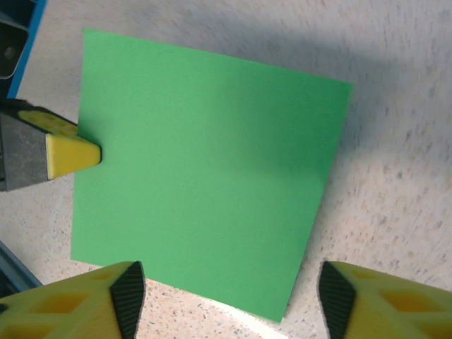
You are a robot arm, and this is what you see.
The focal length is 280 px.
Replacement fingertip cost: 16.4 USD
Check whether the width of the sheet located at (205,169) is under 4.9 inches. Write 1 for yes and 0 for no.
0
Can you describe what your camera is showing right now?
A flat green square lies on a pale speckled surface, with a grey and yellow object touching its left edge and gripper fingers at the bottom corners.
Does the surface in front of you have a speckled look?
Yes, it does.
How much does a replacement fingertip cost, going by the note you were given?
16.4 USD
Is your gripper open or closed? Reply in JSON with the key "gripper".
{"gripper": "open"}
